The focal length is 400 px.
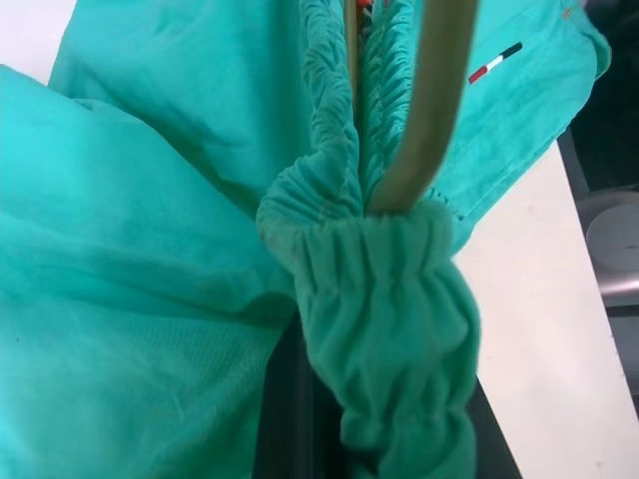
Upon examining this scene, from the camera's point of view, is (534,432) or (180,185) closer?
(180,185)

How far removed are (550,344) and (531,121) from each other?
0.112m

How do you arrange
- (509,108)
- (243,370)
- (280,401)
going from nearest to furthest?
(280,401) → (243,370) → (509,108)

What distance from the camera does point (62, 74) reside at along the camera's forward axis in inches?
4.86

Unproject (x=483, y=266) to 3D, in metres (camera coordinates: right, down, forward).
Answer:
(0.084, 0.013, 0.202)

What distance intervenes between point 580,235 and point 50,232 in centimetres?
23.9

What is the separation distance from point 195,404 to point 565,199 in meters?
0.217

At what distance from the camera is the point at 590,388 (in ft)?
0.644

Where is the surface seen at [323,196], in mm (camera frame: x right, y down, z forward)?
(1, -7, 65)

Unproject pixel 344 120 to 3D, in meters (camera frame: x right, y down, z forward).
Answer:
(0.005, -0.023, 0.073)

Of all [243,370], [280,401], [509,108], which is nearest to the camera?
[280,401]

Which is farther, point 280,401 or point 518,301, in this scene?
point 518,301

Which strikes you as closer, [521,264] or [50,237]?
[50,237]

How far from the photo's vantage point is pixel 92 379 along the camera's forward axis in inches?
3.45

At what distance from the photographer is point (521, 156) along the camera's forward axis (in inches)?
6.88

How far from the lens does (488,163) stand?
0.174m

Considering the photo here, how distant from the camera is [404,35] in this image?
8.5 centimetres

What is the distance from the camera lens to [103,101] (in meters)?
0.118

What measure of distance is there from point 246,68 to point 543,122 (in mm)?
140

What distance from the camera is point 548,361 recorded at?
197 millimetres

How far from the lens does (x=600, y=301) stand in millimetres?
206

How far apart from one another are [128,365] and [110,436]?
1.5cm
